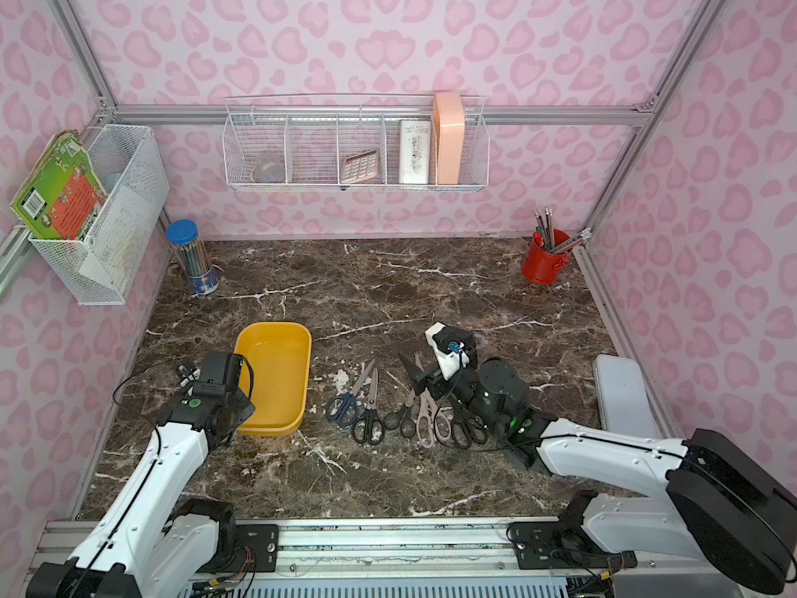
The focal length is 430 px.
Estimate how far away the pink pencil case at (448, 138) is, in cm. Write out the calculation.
Physical size ≈ 18.6 cm
Edges: (448, 91), (448, 185)
Apparent size = 185 − 91 = 94 px
Distance = focal length × physical size / apparent size = 430 × 18.6 / 94 = 85.1 cm
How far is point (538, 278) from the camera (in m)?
1.143
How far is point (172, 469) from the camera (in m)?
0.506
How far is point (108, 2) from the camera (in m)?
0.814
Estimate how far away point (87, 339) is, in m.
0.913
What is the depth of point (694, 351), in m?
0.902
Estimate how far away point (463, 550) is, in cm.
76.0
